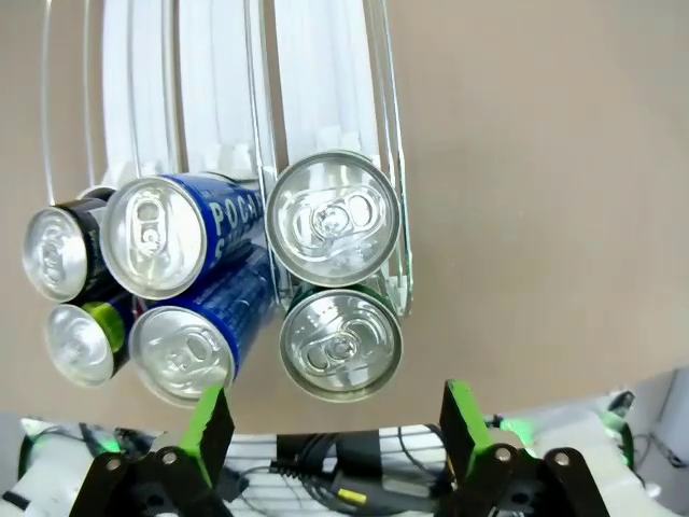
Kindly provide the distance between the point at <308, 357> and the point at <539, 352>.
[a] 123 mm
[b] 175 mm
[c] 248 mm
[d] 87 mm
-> c
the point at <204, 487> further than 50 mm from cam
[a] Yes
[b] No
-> a
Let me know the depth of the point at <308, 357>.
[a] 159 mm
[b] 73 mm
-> a
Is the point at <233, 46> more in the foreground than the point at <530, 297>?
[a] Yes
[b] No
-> a
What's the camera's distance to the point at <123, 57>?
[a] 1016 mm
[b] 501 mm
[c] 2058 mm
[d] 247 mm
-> d
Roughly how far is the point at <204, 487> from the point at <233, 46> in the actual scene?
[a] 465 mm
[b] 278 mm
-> b
